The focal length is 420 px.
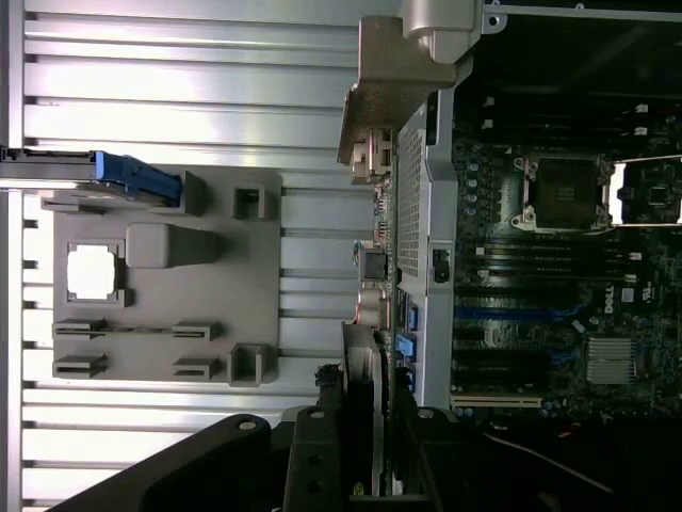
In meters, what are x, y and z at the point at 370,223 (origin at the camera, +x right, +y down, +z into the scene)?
(0.030, -0.037, 0.411)

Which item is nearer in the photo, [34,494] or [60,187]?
[60,187]

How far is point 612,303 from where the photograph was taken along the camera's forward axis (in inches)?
15.78

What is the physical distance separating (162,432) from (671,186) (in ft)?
1.811

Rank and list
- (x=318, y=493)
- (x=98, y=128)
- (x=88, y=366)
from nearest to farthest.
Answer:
(x=318, y=493)
(x=88, y=366)
(x=98, y=128)

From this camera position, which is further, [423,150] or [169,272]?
[169,272]

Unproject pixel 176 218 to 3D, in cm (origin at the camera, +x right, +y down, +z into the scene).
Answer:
(-15.8, -4.2, 40.3)

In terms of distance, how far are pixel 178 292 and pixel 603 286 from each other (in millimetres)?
410

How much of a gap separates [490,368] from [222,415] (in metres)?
0.268

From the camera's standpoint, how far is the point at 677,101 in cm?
39.2

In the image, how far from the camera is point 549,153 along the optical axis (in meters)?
0.393

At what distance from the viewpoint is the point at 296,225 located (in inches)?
16.18

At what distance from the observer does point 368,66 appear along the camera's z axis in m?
0.105

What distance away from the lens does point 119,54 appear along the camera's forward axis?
0.404m

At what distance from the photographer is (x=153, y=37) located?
404 millimetres

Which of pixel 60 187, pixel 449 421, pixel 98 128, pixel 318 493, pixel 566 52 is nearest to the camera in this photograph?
pixel 318 493

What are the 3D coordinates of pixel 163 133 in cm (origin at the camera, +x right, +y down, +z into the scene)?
(-17.2, -12.4, 40.7)

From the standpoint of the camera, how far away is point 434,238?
0.246m

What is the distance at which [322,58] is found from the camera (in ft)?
1.327

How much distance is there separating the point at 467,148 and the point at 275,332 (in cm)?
25.3

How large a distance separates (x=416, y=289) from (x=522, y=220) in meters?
0.179

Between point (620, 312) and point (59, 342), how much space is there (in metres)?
0.545

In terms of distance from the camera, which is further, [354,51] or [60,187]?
[354,51]
